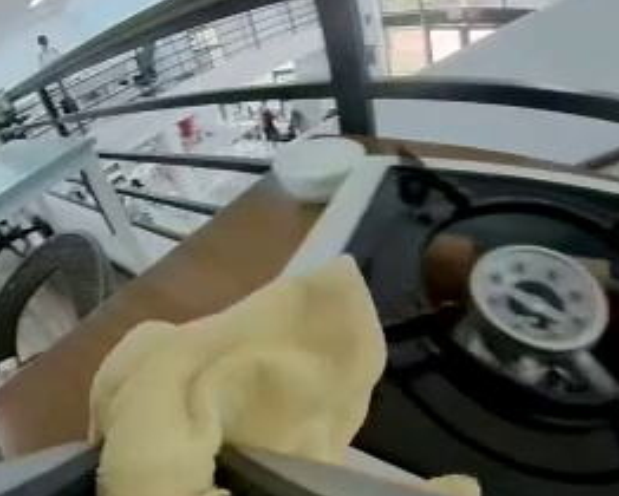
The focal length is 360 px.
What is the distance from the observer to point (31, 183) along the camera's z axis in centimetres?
79.3

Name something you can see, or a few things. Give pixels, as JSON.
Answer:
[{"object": "cloth", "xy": [199, 407]}]

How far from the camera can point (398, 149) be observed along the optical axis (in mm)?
540

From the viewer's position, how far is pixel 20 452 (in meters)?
0.201

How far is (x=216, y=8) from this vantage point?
60.2 centimetres

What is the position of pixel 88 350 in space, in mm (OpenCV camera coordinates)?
(-204, 101, 284)

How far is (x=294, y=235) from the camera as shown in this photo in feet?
1.295

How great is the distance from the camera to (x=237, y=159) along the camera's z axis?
0.889 m

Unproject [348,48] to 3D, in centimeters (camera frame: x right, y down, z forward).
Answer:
(7.8, -31.7, 56.1)

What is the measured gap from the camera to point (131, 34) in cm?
72.9

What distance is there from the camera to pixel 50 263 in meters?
0.657
